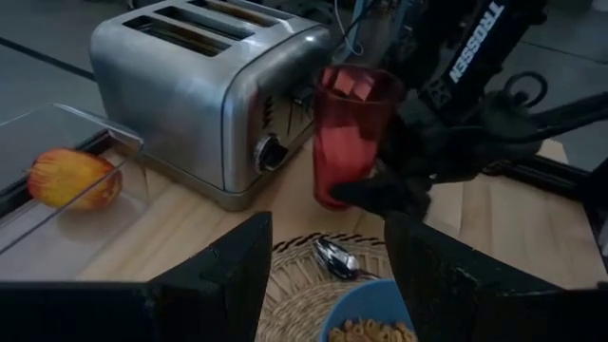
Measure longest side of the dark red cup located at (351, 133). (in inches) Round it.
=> I make the dark red cup located at (351, 133) about 6 inches.
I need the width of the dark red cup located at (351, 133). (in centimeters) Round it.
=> Around 7 centimeters, I'd say.
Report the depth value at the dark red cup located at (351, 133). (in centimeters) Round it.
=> Looks like 32 centimeters.
